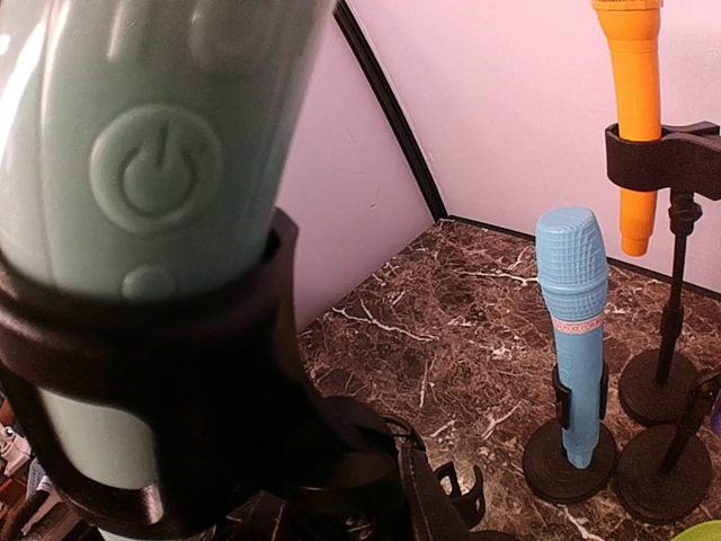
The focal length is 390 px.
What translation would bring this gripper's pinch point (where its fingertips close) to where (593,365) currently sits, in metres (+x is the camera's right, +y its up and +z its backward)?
(0.161, -0.011, -0.123)

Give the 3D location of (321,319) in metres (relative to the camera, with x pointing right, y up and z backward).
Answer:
(-0.061, -0.104, -0.827)

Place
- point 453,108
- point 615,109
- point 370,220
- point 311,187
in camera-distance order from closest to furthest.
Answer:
point 615,109, point 453,108, point 311,187, point 370,220

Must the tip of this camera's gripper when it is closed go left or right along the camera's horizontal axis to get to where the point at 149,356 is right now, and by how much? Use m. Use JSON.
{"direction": "left", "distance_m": 0.028}

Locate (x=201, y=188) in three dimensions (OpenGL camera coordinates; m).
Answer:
(-0.019, 0.010, -0.045)

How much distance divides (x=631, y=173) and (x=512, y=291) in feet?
1.37

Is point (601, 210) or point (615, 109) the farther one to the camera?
point (601, 210)

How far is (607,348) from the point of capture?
1.433 feet

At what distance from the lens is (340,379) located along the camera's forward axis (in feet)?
2.14

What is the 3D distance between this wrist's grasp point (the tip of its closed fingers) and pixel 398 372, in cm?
52.6

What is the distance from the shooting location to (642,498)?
0.862 ft

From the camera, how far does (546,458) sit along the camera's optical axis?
0.08 meters

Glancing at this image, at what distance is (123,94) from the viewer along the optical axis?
35mm

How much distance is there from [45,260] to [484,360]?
1.862 ft

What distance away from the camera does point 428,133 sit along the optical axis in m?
0.81

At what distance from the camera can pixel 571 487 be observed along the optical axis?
65 millimetres

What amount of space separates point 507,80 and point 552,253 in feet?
1.55

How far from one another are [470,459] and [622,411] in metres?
0.20

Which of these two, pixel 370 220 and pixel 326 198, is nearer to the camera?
pixel 326 198

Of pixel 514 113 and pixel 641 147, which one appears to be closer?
pixel 641 147

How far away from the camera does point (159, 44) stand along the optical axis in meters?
0.03

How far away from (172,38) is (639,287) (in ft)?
2.10

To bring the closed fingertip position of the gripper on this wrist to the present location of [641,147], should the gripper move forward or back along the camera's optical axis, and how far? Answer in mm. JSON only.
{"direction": "forward", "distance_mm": 110}

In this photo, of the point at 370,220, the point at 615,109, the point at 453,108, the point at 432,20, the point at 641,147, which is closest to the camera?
the point at 641,147

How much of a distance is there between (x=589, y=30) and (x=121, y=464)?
573 millimetres

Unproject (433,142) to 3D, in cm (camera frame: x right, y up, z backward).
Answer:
(18.6, 28.7, -81.8)

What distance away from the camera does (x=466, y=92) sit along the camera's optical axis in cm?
62.9
